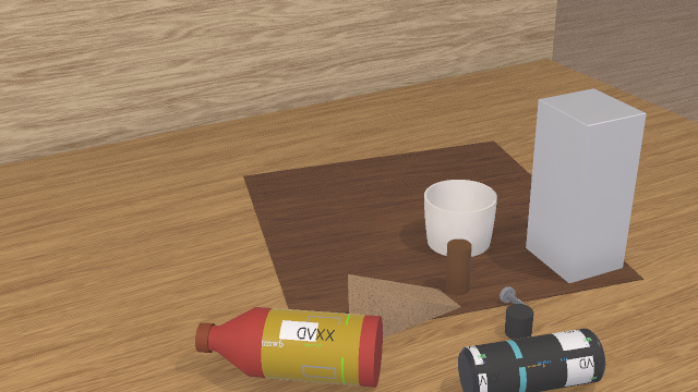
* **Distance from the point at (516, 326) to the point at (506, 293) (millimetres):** 66
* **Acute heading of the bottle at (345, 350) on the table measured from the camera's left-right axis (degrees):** 9
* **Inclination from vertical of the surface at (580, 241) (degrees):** 0
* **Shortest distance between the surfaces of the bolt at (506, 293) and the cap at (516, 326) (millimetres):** 11
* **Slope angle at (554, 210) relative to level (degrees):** 90
